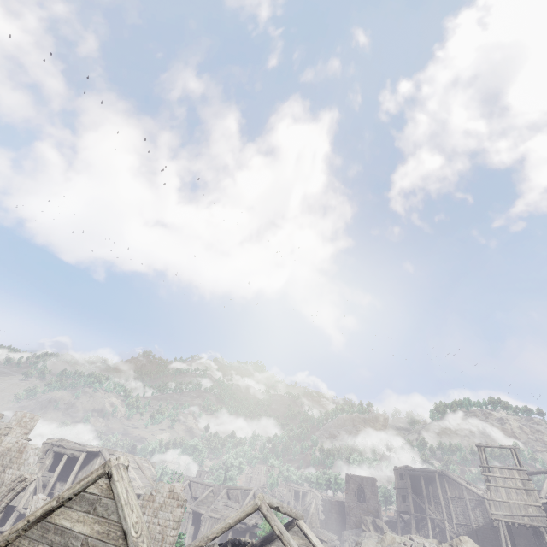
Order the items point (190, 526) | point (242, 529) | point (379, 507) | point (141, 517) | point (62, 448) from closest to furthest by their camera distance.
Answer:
point (141, 517)
point (62, 448)
point (242, 529)
point (190, 526)
point (379, 507)

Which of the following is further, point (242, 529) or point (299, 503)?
point (299, 503)

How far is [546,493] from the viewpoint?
94.5ft

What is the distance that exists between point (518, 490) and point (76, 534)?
109ft

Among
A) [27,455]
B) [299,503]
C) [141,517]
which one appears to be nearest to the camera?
[141,517]

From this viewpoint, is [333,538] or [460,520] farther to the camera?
[460,520]

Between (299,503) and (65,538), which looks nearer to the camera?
(65,538)

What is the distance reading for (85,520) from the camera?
659cm

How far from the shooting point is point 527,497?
23.0 meters

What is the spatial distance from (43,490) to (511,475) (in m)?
45.3

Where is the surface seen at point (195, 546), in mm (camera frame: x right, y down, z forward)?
(-3733, 13034, 13055)

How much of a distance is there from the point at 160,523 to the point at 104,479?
12.2 meters

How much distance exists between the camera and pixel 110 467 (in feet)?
24.0

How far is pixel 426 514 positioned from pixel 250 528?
27322 millimetres

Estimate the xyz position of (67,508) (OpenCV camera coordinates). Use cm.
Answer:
(-524, 600, 697)

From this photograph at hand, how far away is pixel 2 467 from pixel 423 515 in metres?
50.2

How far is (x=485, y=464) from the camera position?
84.1 feet

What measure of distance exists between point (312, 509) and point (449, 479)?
21888mm

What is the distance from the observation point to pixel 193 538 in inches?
1490

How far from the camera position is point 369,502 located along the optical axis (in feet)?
171

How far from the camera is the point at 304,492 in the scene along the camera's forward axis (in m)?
78.0

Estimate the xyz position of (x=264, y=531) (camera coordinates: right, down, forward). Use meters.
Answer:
(-0.84, 24.04, 25.52)

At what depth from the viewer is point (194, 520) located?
3878 centimetres
